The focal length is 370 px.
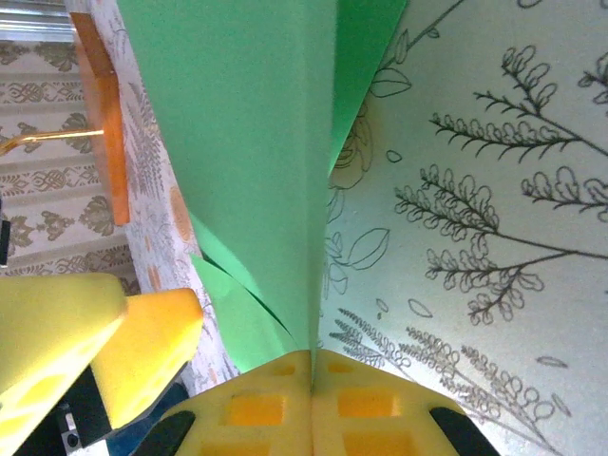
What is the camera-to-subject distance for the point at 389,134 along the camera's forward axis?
8.5 cm

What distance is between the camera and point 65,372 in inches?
3.94

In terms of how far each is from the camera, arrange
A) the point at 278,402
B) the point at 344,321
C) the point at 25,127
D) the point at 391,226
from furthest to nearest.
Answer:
the point at 25,127, the point at 344,321, the point at 391,226, the point at 278,402

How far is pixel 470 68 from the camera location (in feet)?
0.216

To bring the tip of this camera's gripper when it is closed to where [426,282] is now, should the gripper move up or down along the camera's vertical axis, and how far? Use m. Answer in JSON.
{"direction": "up", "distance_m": 0.023}

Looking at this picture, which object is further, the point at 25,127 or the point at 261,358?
the point at 25,127

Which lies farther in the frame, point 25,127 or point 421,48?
point 25,127

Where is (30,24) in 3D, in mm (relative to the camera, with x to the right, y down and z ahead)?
(-429, -316, 571)

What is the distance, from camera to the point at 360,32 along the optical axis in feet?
0.262

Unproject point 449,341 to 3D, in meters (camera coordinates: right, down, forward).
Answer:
(0.033, 0.026, 0.084)

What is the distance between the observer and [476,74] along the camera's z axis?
0.214ft

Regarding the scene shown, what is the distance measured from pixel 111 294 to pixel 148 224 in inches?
11.43

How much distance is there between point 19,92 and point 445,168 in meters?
0.723

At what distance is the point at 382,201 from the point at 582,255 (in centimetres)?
4.4

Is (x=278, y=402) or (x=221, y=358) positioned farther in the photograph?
(x=221, y=358)

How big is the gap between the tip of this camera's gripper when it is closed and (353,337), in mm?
27

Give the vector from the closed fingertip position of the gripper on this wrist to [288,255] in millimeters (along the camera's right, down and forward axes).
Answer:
(-6, -28, 12)

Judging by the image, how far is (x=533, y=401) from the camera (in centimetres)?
7.0

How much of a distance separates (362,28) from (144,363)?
0.147m

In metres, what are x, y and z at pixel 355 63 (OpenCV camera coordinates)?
(0.011, -0.037, 0.084)

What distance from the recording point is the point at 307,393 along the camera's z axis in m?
0.068

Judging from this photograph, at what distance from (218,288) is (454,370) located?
0.105 m

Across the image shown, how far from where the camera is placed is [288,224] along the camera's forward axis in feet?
0.329

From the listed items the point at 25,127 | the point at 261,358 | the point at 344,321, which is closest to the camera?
the point at 344,321

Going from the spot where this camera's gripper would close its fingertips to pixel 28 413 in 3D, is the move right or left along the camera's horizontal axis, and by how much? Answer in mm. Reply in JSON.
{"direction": "left", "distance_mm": 75}

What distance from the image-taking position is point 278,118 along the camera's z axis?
0.289ft
